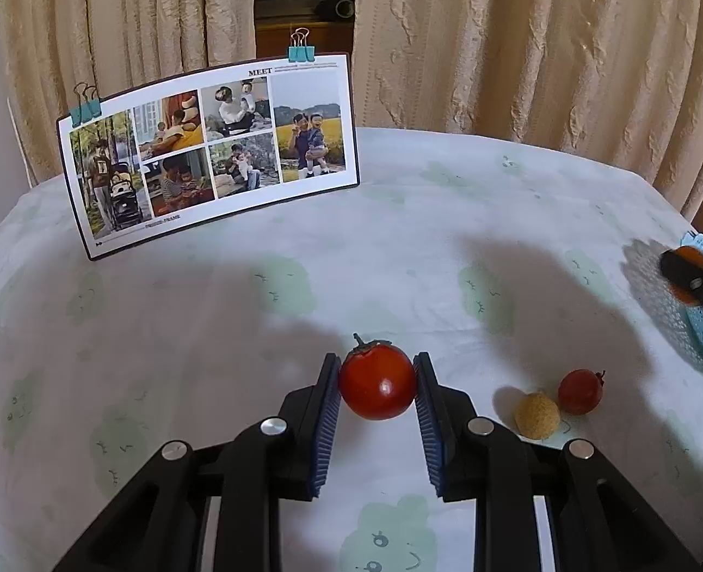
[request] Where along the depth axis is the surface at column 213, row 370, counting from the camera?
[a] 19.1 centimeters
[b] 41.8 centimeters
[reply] a
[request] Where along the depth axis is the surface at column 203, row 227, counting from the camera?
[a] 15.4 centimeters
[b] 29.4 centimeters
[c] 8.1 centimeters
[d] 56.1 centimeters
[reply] b
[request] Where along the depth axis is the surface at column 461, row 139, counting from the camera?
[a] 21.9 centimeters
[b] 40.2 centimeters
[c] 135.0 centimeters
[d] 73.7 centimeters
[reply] b
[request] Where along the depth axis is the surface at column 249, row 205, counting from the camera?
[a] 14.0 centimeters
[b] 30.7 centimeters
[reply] b
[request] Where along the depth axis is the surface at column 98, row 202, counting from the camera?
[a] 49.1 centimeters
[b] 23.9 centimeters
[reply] b
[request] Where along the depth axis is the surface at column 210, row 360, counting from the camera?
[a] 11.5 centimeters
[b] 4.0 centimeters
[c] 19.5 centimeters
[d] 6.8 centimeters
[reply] c
